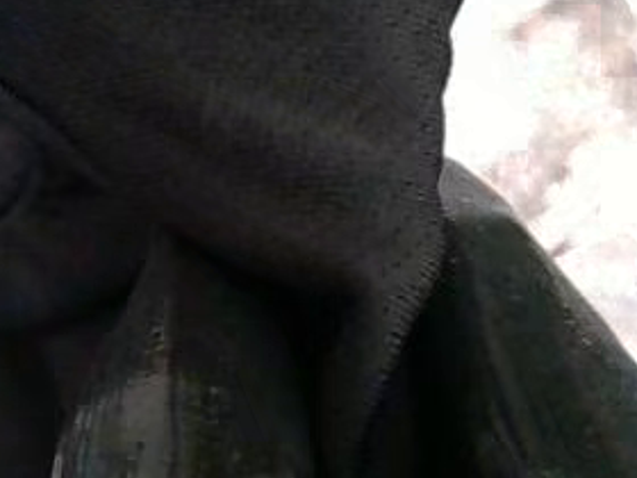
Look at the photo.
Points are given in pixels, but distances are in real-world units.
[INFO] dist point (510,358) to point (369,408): 0.4 inches
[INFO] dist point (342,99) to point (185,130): 0.4 inches
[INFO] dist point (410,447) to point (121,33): 1.4 inches
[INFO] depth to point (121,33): 2.5 inches
